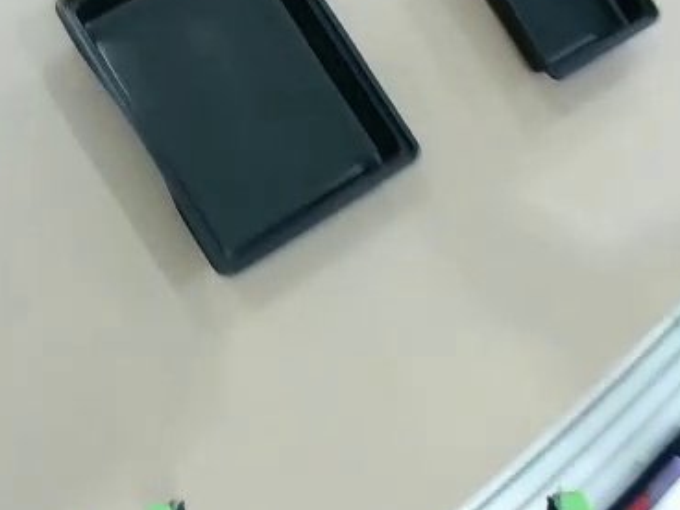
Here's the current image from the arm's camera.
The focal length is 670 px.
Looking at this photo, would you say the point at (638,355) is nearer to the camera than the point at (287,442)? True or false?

False.

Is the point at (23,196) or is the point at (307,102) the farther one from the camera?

The point at (307,102).

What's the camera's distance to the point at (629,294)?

About 18.0 inches.

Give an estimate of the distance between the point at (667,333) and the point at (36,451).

About 23.4 inches.

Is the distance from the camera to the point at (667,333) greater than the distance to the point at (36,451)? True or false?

True.

